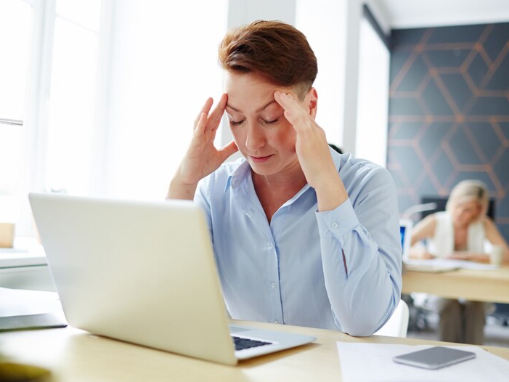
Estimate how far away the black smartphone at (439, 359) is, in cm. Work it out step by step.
Edges: (393, 360), (475, 354)
True span across the line of sight ≈ 11.5 cm
Span in the image = sqrt((475 - 393)^2 + (360 - 354)^2) = 82 px
Focal length ≈ 580 px
Depth = focal length * true span / span in the image = 580 * 11.5 / 82 = 81.3 cm
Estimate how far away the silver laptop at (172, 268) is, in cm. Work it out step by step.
Edges: (53, 281), (315, 339)
True span across the line of sight ≈ 37.3 cm
Span in the image = sqrt((315 - 53)^2 + (339 - 281)^2) = 268 px
Depth = focal length * true span / span in the image = 580 * 37.3 / 268 = 80.7 cm
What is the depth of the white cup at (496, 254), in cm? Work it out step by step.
Edges: (496, 244), (496, 266)
True span across the line of sight ≈ 12.7 cm
Span in the image = 266 - 244 = 22 px
Depth = focal length * true span / span in the image = 580 * 12.7 / 22 = 334.8 cm
